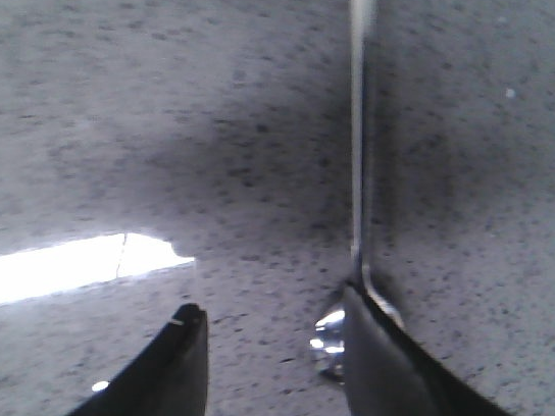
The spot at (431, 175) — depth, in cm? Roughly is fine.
19 cm from the camera.
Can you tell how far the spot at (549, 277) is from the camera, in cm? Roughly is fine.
Estimated at 21 cm.
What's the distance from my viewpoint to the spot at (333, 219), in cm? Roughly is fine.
I'd say 19 cm.
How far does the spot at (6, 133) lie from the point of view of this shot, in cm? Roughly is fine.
17 cm, roughly.
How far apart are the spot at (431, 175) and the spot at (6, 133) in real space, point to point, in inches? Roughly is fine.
~6 in
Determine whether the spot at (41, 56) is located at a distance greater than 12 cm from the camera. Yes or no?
Yes
